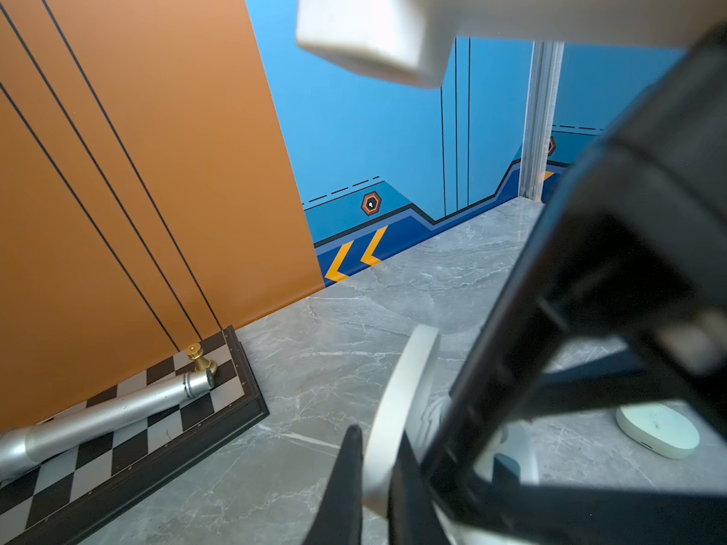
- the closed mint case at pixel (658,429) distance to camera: 28 centimetres
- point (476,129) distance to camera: 66 centimetres
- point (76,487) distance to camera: 34 centimetres
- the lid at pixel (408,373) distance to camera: 9 centimetres
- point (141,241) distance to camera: 46 centimetres
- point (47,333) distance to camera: 45 centimetres
